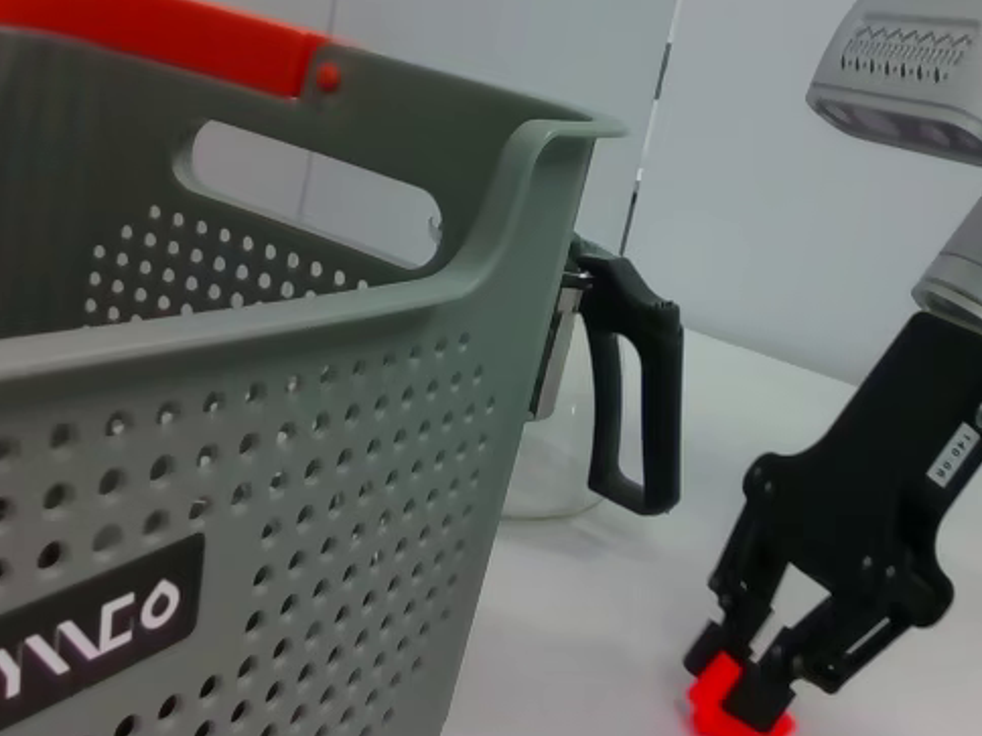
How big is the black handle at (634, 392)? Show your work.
True size ≈ 10.9 cm
Endpoints: (626, 261), (642, 514)
Apparent size = sqrt((642 - 626)^2 + (514 - 261)^2) = 254 px
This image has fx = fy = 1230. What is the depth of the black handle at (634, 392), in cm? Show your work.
Depth = focal length * true size / apparent size = 1230 * 10.9 / 254 = 52.8 cm
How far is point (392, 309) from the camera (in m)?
0.24
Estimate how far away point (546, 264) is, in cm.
31.8
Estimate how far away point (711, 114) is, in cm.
93.2
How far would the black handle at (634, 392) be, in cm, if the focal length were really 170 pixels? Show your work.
Depth = focal length * true size / apparent size = 170 * 10.9 / 254 = 7.3 cm
